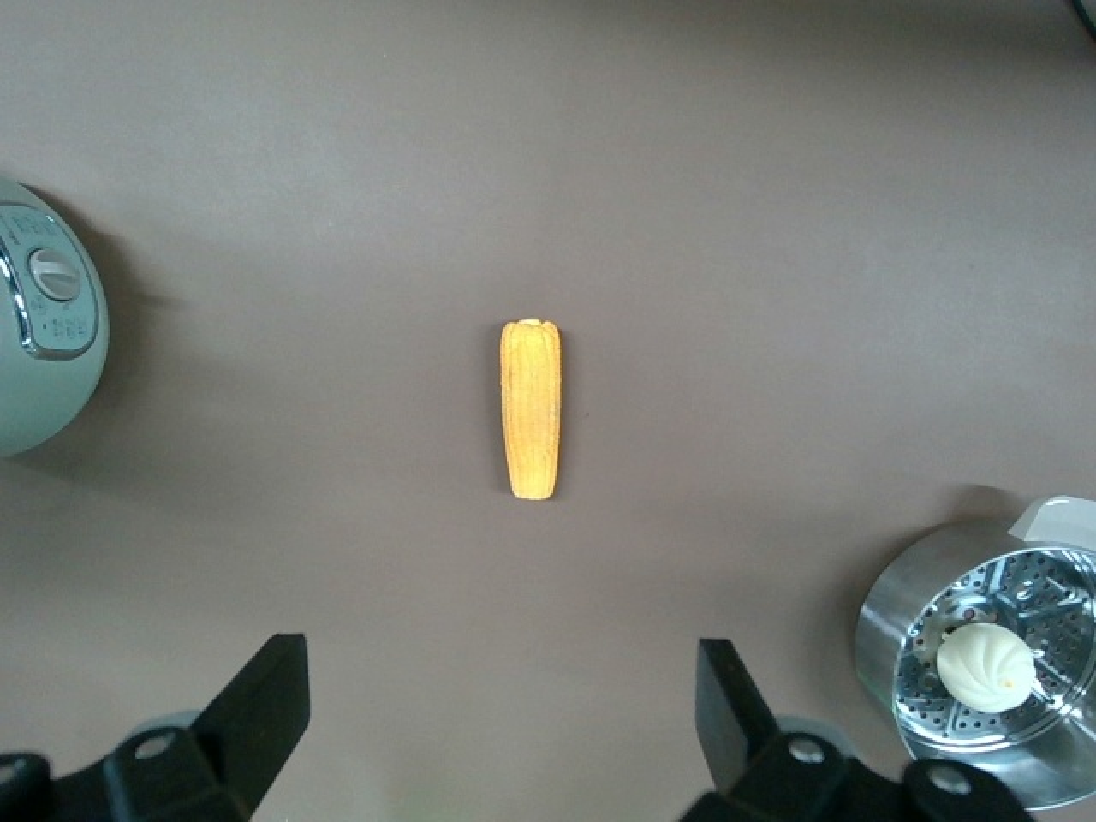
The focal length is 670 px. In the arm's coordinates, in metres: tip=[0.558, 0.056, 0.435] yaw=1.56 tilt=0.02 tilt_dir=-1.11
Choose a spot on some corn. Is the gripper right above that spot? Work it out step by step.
Corn: pixel (531, 341)
Spot straight below the gripper: (543, 424)
Gap right in the image ≈ -0.009 m
Gap up in the image ≈ 0.070 m
Image right, in the arm's axes = (cos(yaw), sin(yaw)) = (cos(1.56), sin(1.56)) = (0.011, 1.000)
Image up, in the arm's axes = (-sin(yaw), cos(yaw)) = (-1.000, 0.011)
Move = gap right · image right + gap up · image up = -0.009 · (0.011, 1.000) + 0.070 · (-1.000, 0.011) = (-0.070, -0.008) m
Goal = tip + move = (0.558, 0.056) + (-0.070, -0.008) = (0.488, 0.048) m
Length of the move = √((-0.070)² + (-0.008)²) = 0.070 m
Lined up (within 0.02 m)? 0.070 ≥ 0.02, so no
